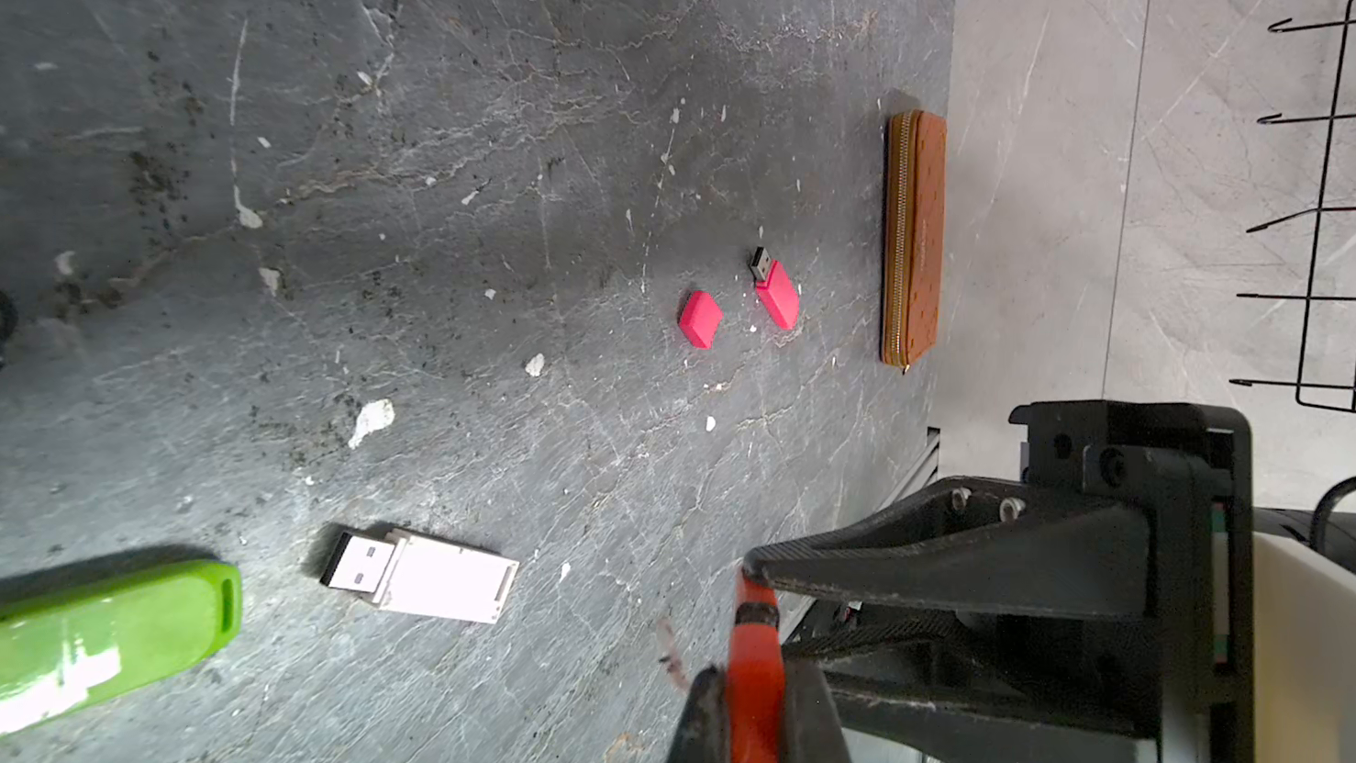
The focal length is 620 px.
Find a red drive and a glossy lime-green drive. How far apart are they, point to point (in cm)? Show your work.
Red drive: at (775, 286), depth ≈ 32.5 cm
Glossy lime-green drive: at (183, 600), depth ≈ 11.8 cm
Difference across the image ≈ 14.4 cm
Depth difference = 32.5 - 11.8 = 20.7 cm
Straight-line distance = √(difference across the image² + depth difference²) = √(14.4² + 20.7²) = 25.2 cm
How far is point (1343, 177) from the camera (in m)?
0.57
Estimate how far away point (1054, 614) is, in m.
0.12
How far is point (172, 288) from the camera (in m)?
0.12
